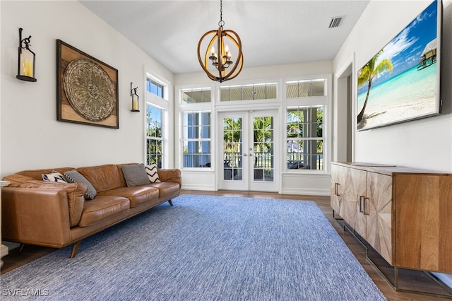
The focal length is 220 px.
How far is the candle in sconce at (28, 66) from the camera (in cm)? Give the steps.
Edges: (27, 59), (27, 76)
True size ≈ 18.1 cm
Size in pixels = 76 - 59 = 17 px
Depth = focal length · true size / size in pixels = 220 · 18.1 / 17 = 234.2 cm
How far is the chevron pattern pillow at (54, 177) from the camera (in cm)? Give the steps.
Edges: (41, 175), (65, 178)
True size ≈ 26.1 cm
Size in pixels = √((65 - 41)² + (178 - 175)²) = 24 px
Depth = focal length · true size / size in pixels = 220 · 26.1 / 24 = 239.2 cm
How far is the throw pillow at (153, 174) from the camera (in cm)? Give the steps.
Edges: (150, 164), (154, 183)
True size ≈ 33.9 cm
Size in pixels = √((154 - 150)² + (183 - 164)²) = 19 px
Depth = focal length · true size / size in pixels = 220 · 33.9 / 19 = 392.5 cm
